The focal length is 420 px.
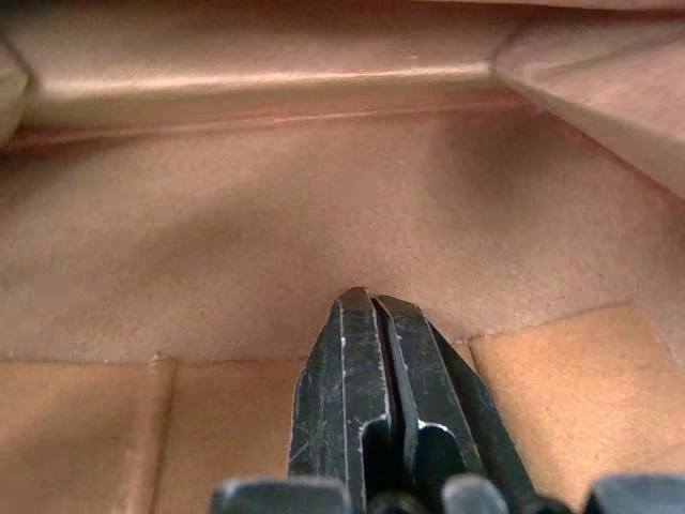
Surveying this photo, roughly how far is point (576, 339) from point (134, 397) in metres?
0.105

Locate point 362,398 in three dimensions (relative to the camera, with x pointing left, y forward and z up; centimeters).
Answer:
(-0.4, 6.2, -2.1)

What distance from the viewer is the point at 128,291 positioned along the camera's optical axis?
10.7 cm

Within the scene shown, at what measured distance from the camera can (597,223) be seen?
0.367ft

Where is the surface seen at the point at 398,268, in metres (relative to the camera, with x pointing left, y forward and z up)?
(-0.016, 0.109, -0.003)

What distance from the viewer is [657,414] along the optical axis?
91mm

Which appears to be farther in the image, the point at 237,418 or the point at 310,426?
the point at 237,418

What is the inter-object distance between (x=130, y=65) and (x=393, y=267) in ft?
0.269

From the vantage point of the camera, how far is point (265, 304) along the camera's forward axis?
106 millimetres

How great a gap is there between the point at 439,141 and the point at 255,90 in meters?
0.051

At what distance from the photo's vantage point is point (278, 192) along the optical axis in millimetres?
114

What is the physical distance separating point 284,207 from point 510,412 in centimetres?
7.3

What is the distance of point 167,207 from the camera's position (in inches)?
4.42

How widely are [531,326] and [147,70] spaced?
0.115m

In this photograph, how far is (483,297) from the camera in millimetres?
108

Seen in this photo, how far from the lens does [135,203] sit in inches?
4.43

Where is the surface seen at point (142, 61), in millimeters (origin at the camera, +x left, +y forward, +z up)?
(47, 102, 48)

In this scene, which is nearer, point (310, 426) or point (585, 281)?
point (310, 426)

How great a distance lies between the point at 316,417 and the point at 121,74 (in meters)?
0.094

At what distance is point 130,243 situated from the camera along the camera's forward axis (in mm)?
110
